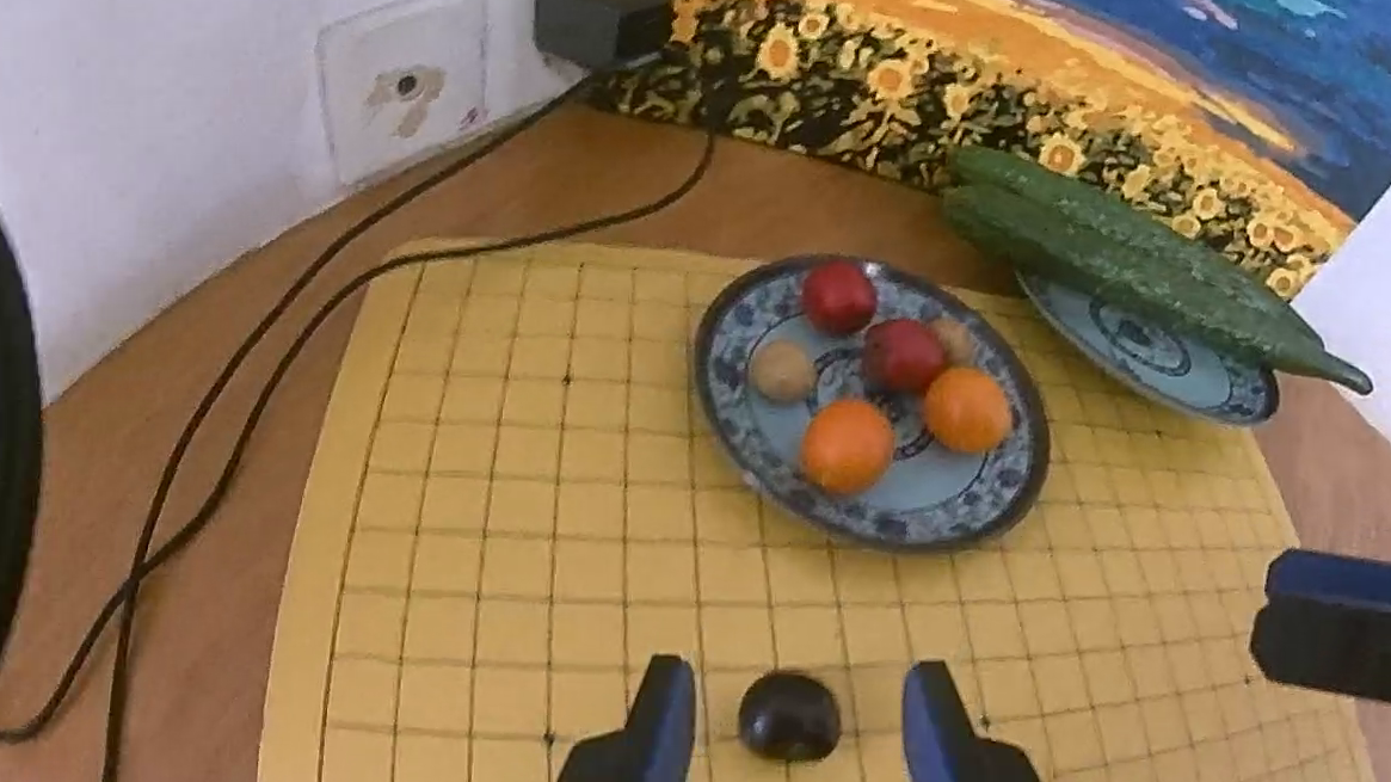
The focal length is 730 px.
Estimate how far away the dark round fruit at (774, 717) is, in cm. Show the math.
Physical size ≈ 2.9 cm
Endpoints: (737, 717), (841, 717)
Size in the image = 841 − 737 = 104 px
Depth = focal length × physical size / size in the image = 730 × 2.9 / 104 = 20.4 cm
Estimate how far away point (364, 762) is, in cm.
17.5
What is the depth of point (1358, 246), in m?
0.37
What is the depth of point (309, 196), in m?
0.27
